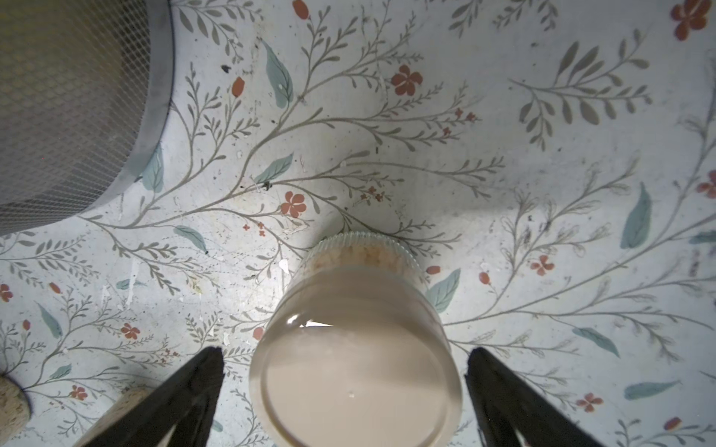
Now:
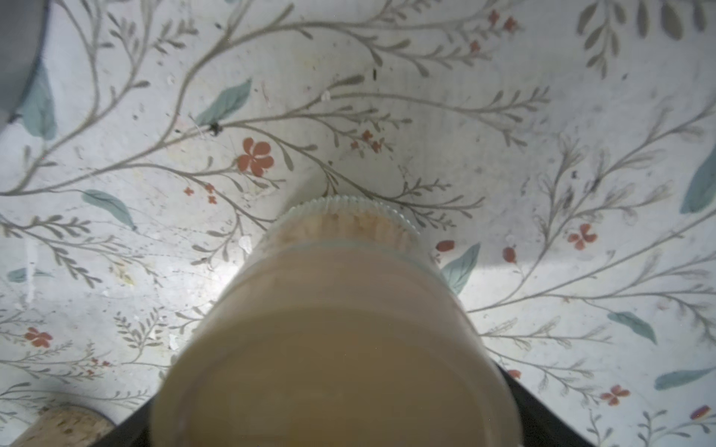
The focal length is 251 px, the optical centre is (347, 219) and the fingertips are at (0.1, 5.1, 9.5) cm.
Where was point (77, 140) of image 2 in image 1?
[175, 192]
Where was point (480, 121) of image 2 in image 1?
[454, 180]
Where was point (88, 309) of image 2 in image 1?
[168, 311]
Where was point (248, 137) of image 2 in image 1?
[289, 191]
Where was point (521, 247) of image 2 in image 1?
[493, 272]
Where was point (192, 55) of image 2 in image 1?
[255, 139]
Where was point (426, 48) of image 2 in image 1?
[412, 133]
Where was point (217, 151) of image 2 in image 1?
[267, 200]
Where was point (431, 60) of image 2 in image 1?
[416, 140]
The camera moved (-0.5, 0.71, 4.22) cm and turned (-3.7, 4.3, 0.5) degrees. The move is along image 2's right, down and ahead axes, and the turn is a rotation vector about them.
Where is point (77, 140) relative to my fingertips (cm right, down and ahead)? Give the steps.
Match in image 1: (175, 192)
Lens distortion: small
Without the rotation = (175, 192) rotated by (3.7, -4.3, -0.5) degrees = (144, 175)
Parallax in x = 144 - 77 = 67 px
Pixels from centre = 144 - 347 = -203 px
Depth = (focal length · move right - pixels from centre · move ahead) / parallax = (251 · (-0.5) - (-203) · 4.22) / 67 = (-125.5 - (-856.66)) / 67 = 731.16 / 67 = 10.9 cm
Right of the camera ≈ -11.7 cm
Down from the camera ≈ -3.2 cm
From the fingertips = (right, down, depth) - fingertips = (-11.7, -3.2, 10.9) - (0.1, 5.1, 9.5) = (-11.8, -8.3, 1.4) cm
Between the fingers? no
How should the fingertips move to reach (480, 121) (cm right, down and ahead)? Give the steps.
Match in image 1: (454, 180)
Lens distortion: small
Without the rotation = (454, 180) rotated by (3.7, -4.3, -0.5) degrees = (433, 164)
Parallax in x = 433 - 480 = -47 px
Pixels from centre = 433 - 347 = 86 px
Depth = (focal length · move right - pixels from centre · move ahead) / parallax = (251 · (-0.5) - 86 · 4.22) / (-47) = (-125.5 - 362.92) / (-47) = -488.42 / (-47) = 10.4 cm
Right of the camera ≈ 5.6 cm
Down from the camera ≈ -3.8 cm
From the fingertips = (right, down, depth) - fingertips = (5.6, -3.8, 10.4) - (0.1, 5.1, 9.5) = (5.5, -8.9, 0.9) cm
Between the fingers? no
